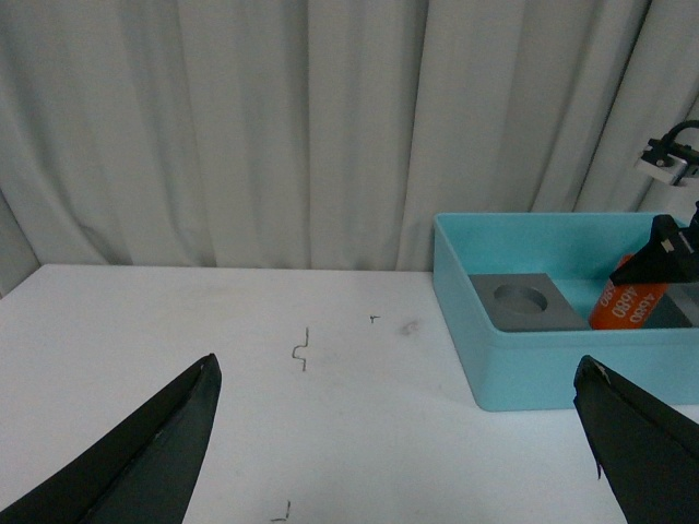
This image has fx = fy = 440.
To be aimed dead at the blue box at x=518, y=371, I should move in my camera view down.
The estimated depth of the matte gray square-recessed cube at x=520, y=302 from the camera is 43.3 centimeters.
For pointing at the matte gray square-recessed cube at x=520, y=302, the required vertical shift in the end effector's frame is down.
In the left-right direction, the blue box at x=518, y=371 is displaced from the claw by 13.7 centimeters right.
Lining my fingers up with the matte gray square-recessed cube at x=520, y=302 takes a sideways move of 16.2 centimeters right.
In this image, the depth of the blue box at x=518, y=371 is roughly 37.4 centimeters.
